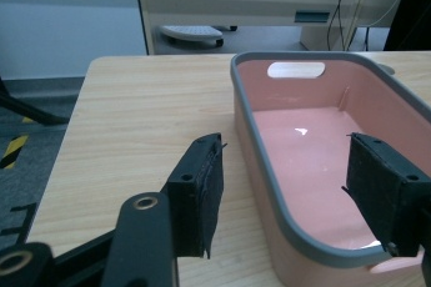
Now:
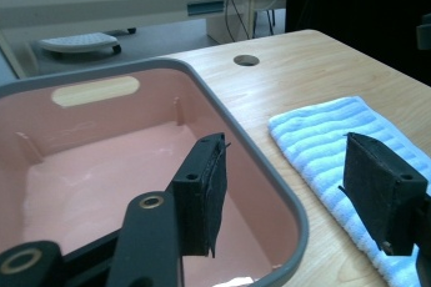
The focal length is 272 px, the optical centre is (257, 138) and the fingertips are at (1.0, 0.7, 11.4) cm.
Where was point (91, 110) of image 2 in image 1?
[286, 84]
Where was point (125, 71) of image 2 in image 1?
[319, 58]
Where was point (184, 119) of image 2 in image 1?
[345, 106]
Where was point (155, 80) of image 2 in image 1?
[338, 70]
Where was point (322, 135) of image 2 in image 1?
out of view
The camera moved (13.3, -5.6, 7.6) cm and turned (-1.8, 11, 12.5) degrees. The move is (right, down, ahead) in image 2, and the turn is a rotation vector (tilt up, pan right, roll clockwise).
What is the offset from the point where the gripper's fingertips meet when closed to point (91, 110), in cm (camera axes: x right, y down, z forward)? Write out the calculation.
Match in image 1: (286, 84)
Lens distortion: small
With the camera's turn undone = (286, 84) rotated by (1.8, -11, -12.5) degrees = (221, 76)
Parallax in x = 221 - 91 = 130 px
Pixels from centre = 221 - 257 = -36 px
Depth = (focal length · move right - pixels from centre · move ahead) / parallax = (272 · 13.3 - (-36) · 7.6) / 130 = (3617.6 - (-273.6)) / 130 = 3891.2 / 130 = 29.9 cm
Right of the camera ≈ -18.4 cm
Down from the camera ≈ -3.1 cm
From the fingertips = (right, down, depth) - fingertips = (-18.4, -3.1, 29.9) - (1.0, 0.7, 11.4) = (-19.4, -3.8, 18.5) cm
Is that point where the fingertips would close? no
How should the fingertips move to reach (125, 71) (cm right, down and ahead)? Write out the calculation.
Match in image 1: (319, 58)
Lens distortion: small
With the camera's turn undone = (319, 58) rotated by (1.8, -11, -12.5) degrees = (247, 44)
Parallax in x = 247 - 125 = 122 px
Pixels from centre = 247 - 257 = -10 px
Depth = (focal length · move right - pixels from centre · move ahead) / parallax = (272 · 13.3 - (-10) · 7.6) / 122 = (3617.6 - (-76)) / 122 = 3693.6 / 122 = 30.3 cm
Right of the camera = (x - centre x) · depth / focal length = (125 - 257) · 30.3 / 272 = -14.7 cm
Down from the camera = (y - centre y) · depth / focal length = (71 - 138) · 30.3 / 272 = -7.5 cm
From the fingertips = (right, down, depth) - fingertips = (-14.7, -7.5, 30.3) - (1.0, 0.7, 11.4) = (-15.7, -8.2, 18.9) cm
Is that point where the fingertips would close? no
